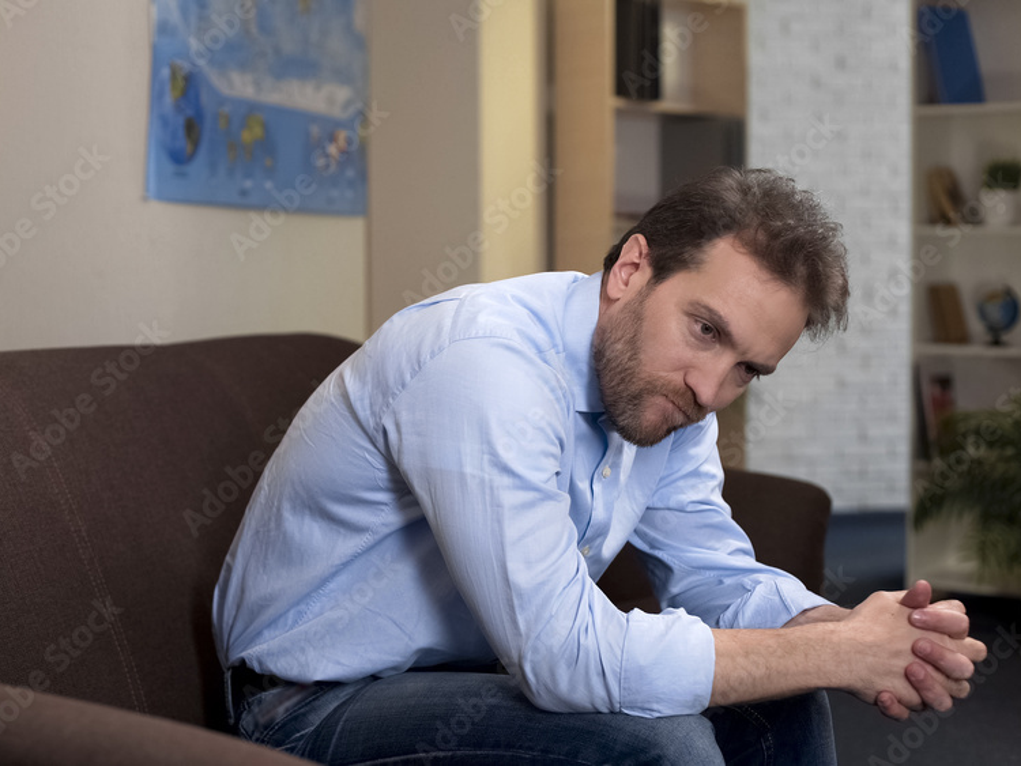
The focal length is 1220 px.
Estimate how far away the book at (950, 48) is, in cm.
392.6
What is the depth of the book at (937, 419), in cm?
399.6
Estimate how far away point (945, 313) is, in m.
3.96
